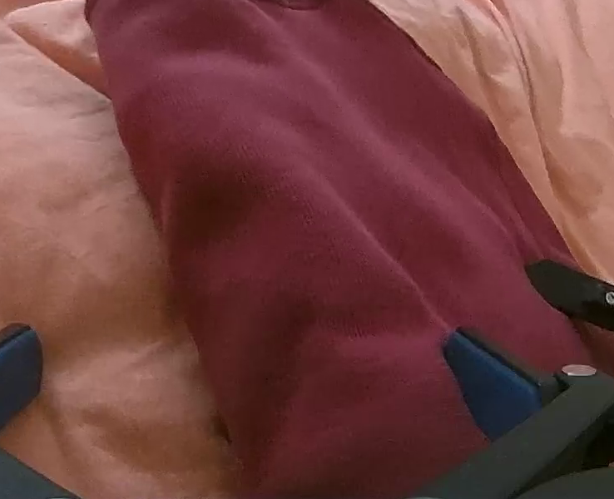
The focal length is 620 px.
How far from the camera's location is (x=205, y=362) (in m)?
0.156

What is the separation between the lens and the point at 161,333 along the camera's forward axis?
0.541ft

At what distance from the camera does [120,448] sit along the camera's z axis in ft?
0.447

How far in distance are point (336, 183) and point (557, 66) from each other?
1.634 ft

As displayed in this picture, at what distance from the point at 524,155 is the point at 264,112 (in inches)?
12.76

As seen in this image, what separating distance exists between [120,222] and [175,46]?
0.058 m

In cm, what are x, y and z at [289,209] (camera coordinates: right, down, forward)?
(-0.4, -1.0, 15.6)

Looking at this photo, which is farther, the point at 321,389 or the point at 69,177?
the point at 69,177

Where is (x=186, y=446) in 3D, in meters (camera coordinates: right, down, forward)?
(-0.029, 0.049, 0.147)

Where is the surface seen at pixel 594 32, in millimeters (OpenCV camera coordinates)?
(339, -240, 637)

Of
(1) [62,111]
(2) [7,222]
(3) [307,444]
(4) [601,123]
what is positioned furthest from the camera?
(4) [601,123]

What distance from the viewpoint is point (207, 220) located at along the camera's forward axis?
0.159 m

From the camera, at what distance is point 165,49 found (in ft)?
0.599

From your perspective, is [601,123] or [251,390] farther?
[601,123]

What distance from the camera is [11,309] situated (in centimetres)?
14.1

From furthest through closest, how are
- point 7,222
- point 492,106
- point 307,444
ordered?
1. point 492,106
2. point 7,222
3. point 307,444

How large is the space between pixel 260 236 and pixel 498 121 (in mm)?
352

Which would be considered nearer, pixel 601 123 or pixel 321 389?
pixel 321 389

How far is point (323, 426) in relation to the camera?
0.442 feet

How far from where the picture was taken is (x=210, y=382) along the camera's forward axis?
0.513 ft

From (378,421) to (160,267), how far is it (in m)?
0.077

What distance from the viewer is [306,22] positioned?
23.8cm

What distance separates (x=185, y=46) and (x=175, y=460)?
0.401ft
